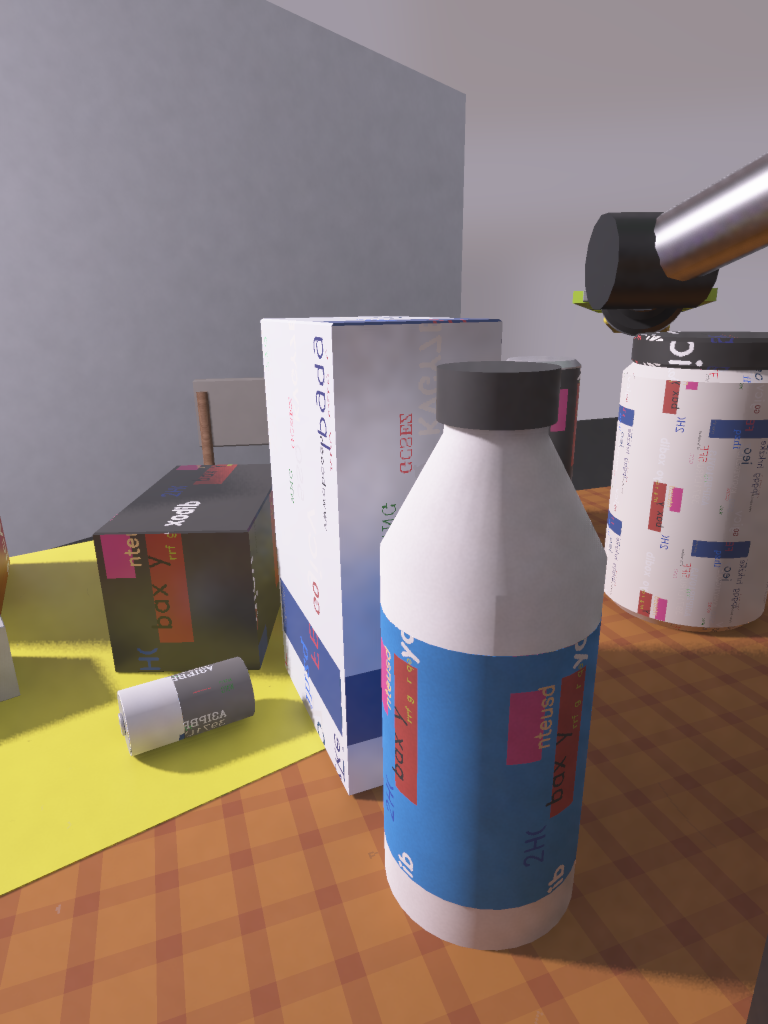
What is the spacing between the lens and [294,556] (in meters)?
0.259

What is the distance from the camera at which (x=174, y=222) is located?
9.897 ft

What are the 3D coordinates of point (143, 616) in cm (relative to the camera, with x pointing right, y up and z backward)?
(-11.4, -5.0, -29.8)

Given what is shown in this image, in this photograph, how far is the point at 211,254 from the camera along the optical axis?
3208 millimetres

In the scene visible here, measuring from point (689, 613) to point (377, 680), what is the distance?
20.0cm

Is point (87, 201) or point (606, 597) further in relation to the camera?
point (87, 201)

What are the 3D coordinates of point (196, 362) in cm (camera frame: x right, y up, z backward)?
(-97.1, 77.4, -325.4)

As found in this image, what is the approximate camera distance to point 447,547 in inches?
5.75

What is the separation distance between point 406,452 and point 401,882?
128 mm

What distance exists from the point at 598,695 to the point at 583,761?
0.410 ft

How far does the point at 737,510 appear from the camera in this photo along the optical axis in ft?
1.024

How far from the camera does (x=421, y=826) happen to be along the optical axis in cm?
17.0

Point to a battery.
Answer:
(185, 705)

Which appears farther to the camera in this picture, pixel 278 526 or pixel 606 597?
pixel 606 597

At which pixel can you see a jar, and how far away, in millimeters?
[691, 481], 313 millimeters

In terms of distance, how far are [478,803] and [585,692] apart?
39 mm

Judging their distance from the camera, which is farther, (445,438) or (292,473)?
(292,473)

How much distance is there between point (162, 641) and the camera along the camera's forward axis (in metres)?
0.303

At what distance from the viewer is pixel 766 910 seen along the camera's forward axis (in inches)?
7.26
